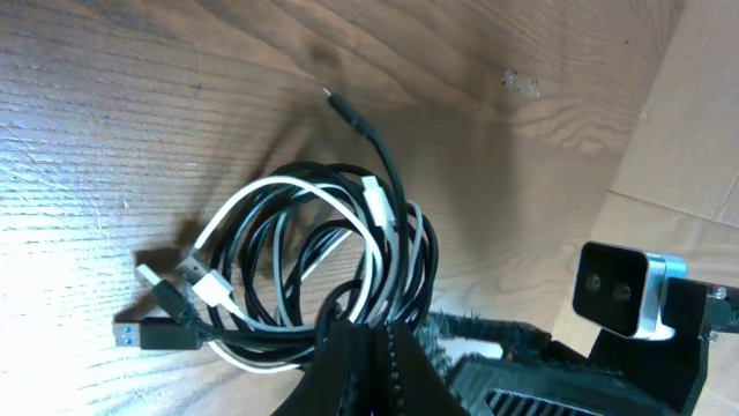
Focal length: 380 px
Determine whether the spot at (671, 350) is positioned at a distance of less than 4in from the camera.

No.

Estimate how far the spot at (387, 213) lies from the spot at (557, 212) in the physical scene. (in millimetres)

486mm.

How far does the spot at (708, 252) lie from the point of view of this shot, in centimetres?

64.5cm.

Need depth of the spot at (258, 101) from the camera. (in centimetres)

18.8cm.

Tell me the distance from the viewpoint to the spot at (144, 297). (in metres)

0.184m.

